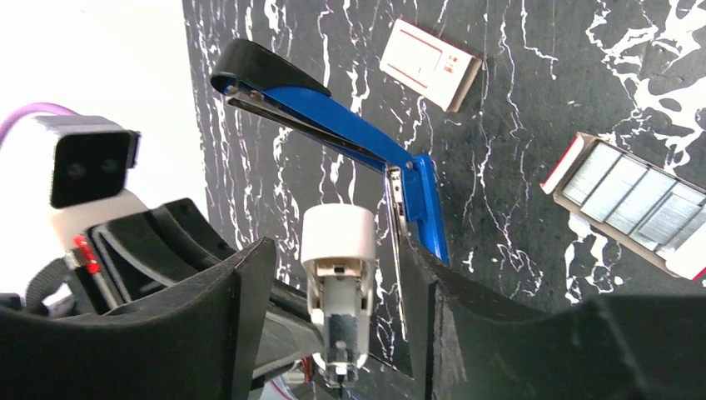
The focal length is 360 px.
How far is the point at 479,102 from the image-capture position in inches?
9.49

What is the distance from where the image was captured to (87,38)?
517mm

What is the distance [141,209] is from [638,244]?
27.3 cm

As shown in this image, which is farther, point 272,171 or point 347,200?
point 272,171

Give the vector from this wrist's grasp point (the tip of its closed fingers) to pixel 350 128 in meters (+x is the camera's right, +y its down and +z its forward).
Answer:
(0.006, -0.065, 0.077)

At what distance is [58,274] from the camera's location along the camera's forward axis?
0.186 meters

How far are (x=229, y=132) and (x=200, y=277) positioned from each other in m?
0.457

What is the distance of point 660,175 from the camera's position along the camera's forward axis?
0.172 metres

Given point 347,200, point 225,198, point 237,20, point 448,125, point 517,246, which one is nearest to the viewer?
point 517,246

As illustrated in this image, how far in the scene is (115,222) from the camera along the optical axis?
177 mm

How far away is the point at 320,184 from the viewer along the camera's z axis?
383mm

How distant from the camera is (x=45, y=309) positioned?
0.206 m

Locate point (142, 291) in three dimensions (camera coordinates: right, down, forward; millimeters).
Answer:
(-105, 43, 178)

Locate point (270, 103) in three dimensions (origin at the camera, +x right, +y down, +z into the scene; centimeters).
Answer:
(-4.5, -5.5, 19.7)

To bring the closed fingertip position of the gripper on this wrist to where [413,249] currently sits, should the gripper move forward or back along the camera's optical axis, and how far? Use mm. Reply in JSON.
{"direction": "back", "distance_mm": 24}

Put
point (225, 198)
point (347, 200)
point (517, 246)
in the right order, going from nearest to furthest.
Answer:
point (517, 246) < point (347, 200) < point (225, 198)

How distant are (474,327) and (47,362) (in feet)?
0.195

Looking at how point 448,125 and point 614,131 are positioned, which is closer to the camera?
point 614,131

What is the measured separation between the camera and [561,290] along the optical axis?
22.3 centimetres

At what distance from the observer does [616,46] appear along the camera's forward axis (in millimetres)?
182

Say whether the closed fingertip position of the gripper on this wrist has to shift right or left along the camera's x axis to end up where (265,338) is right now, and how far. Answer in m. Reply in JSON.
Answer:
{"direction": "left", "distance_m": 0.035}

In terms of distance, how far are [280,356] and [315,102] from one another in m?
0.138

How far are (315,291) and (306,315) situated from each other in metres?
0.032

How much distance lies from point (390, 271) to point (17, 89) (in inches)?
21.69

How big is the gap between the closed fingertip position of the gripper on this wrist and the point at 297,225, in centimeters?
28.7

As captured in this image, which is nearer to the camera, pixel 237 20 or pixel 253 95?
pixel 253 95

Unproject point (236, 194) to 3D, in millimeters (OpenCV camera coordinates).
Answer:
(-174, -14, 537)
